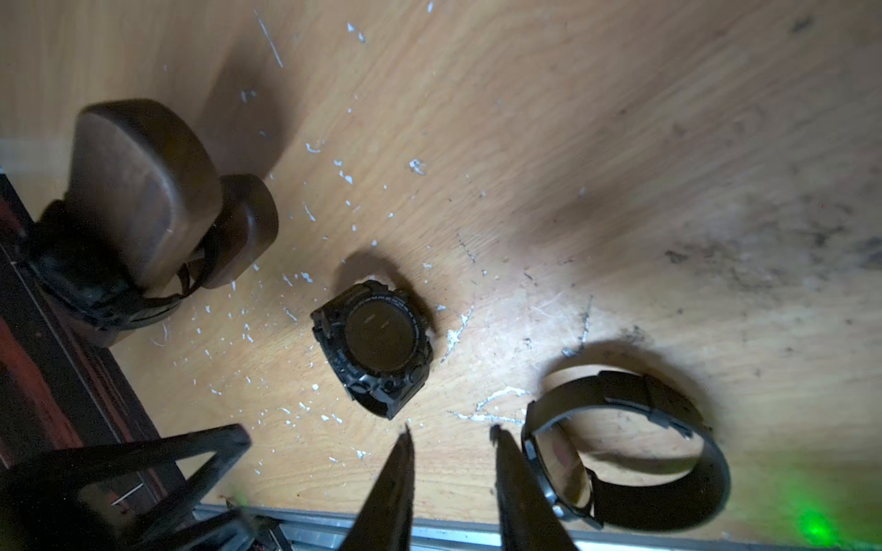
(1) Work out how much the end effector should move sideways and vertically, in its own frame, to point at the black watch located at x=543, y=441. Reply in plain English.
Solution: Aligning the claw with the black watch located at x=543, y=441 in the gripper's own frame takes 4.2 centimetres right and 3.3 centimetres down.
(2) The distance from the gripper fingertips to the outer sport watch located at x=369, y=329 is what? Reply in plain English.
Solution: The outer sport watch located at x=369, y=329 sits 7.4 centimetres from the gripper's fingertips.
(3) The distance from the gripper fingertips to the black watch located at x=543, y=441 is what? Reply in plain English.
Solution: The black watch located at x=543, y=441 sits 6.0 centimetres from the gripper's fingertips.
